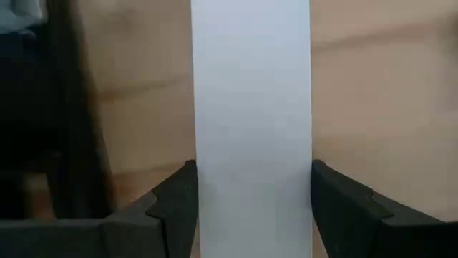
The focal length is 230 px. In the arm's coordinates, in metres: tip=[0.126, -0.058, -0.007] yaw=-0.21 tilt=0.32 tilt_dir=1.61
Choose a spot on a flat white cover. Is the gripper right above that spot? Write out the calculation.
Flat white cover: pixel (250, 86)
Going straight down, the gripper lands at: (252, 171)
Offset right in the picture: about -0.001 m
Offset up in the picture: about 0.040 m
Picture right, in the arm's axes = (cos(yaw), sin(yaw)) = (cos(-0.21), sin(-0.21)) = (0.978, -0.208)
Picture up, in the arm's axes = (-sin(yaw), cos(yaw)) = (0.208, 0.978)
Move = offset right * picture right + offset up * picture up = -0.001 * (0.978, -0.208) + 0.040 * (0.208, 0.978) = (0.007, 0.039) m
Target = tip + move = (0.126, -0.058) + (0.007, 0.039) = (0.133, -0.019) m
Length of the move = sqrt(0.007^2 + 0.039^2) = 0.040 m
Lined up (within 0.02 m)? 0.040 >= 0.02, so no
